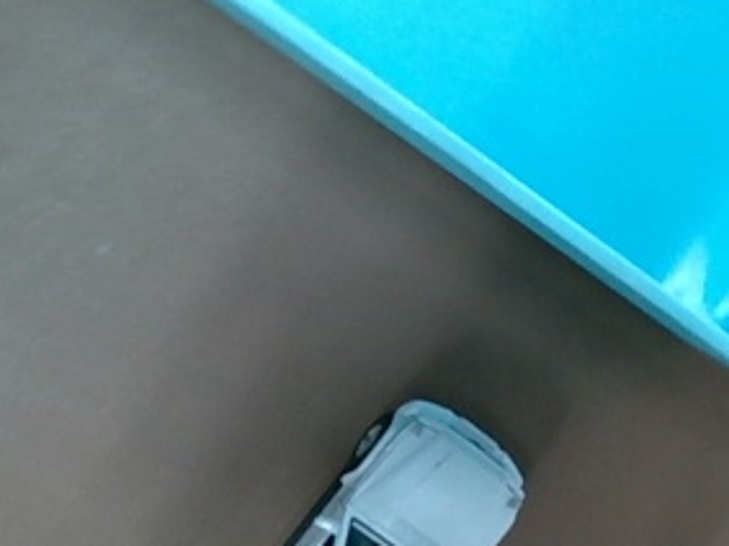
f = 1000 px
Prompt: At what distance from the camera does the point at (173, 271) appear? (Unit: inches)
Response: 12.3 in.

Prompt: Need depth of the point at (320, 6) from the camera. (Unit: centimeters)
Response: 30.9 cm.

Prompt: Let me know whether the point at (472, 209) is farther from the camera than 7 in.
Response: Yes.

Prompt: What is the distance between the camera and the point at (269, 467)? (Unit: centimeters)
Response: 32.1 cm.

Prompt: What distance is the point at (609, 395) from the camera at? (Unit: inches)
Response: 13.0 in.

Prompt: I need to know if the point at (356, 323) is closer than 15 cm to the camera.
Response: No.

